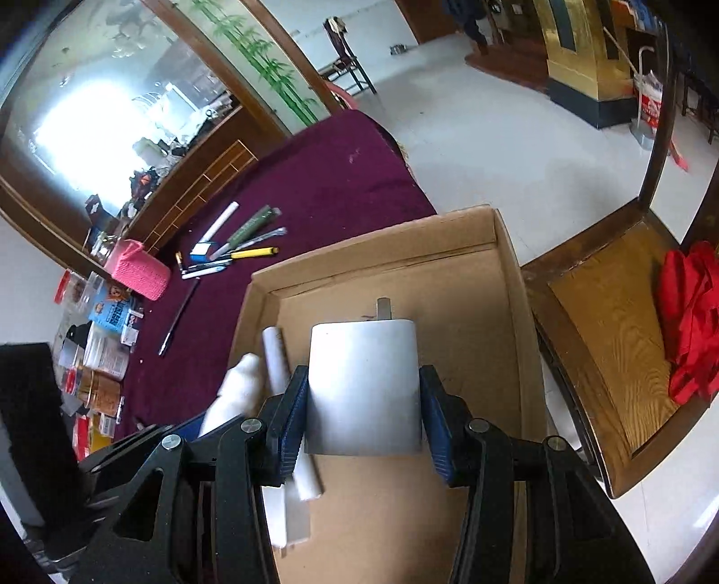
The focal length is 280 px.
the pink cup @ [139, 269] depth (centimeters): 39.1
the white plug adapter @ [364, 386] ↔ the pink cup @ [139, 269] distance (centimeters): 51.5
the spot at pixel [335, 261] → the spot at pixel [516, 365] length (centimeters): 13.8
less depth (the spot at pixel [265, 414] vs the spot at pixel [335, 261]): spot at pixel [265, 414]
